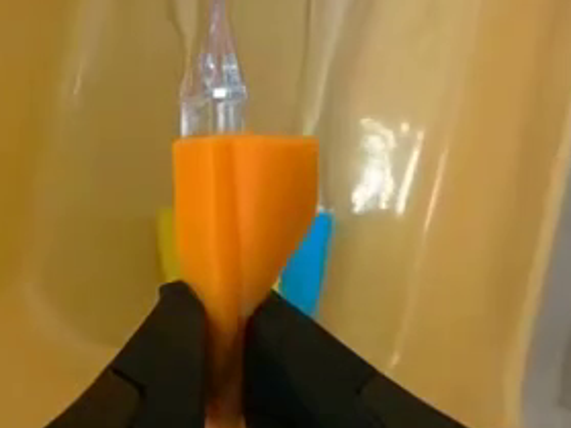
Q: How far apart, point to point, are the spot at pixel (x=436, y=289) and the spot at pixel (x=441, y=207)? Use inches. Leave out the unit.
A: 0.9
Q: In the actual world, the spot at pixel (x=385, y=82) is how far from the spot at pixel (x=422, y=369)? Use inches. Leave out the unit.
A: 3.2
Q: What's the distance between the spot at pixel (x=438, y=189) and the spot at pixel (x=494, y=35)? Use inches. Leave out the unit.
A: 1.8
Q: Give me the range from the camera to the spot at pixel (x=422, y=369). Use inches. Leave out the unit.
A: 7.6
